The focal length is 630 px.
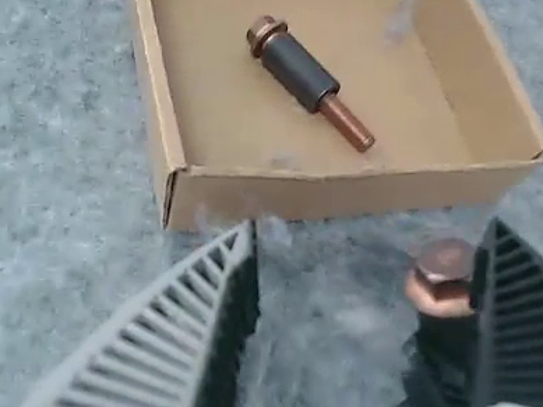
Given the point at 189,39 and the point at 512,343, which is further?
the point at 189,39

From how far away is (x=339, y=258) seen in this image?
24.2cm

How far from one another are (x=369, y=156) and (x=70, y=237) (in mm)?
128

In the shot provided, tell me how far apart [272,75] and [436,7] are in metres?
0.098

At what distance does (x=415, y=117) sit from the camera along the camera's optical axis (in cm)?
29.6

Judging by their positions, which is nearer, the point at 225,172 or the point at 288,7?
the point at 225,172

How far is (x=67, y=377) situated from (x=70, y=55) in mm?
194

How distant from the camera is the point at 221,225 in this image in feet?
0.763

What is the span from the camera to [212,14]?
0.996 feet

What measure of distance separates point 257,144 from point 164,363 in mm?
181

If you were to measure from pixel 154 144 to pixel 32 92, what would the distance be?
55mm

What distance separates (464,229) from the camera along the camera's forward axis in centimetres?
26.3

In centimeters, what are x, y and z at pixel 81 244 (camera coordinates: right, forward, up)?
(-6.3, 21.9, -1.3)

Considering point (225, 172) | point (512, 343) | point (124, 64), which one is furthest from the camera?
point (124, 64)

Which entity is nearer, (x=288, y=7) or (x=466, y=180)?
(x=466, y=180)

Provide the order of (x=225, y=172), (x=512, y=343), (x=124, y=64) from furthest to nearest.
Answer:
(x=124, y=64) > (x=225, y=172) > (x=512, y=343)

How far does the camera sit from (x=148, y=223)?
228 mm

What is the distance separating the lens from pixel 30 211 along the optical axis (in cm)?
22.1

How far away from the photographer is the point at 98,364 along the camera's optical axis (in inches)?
3.72

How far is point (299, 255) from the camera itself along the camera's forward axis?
0.240 meters

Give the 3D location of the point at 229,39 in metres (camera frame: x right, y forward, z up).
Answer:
(-0.020, 0.298, 0.078)

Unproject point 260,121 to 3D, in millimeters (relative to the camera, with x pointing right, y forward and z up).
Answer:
(-5, 275, 36)

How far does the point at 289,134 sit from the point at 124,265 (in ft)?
0.311
